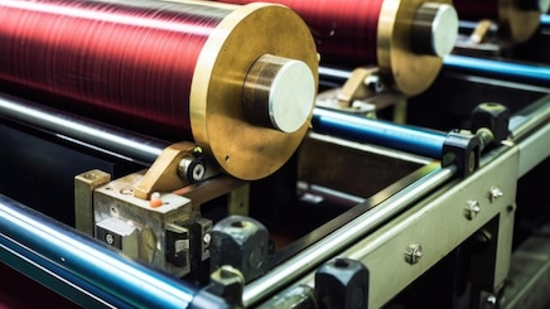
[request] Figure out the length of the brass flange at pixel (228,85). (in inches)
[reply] 5.1 inches.
